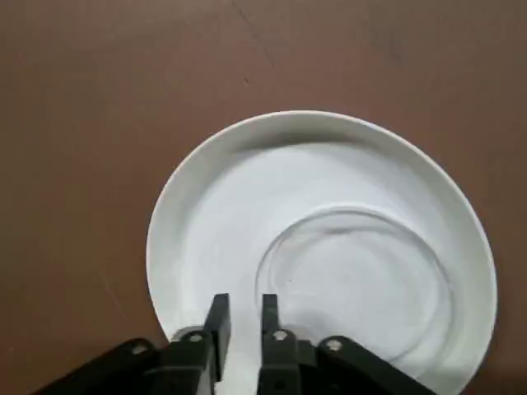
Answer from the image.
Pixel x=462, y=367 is seventeen millimetres above the table.
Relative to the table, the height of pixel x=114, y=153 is zero millimetres.
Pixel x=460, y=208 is sixteen millimetres above the table.
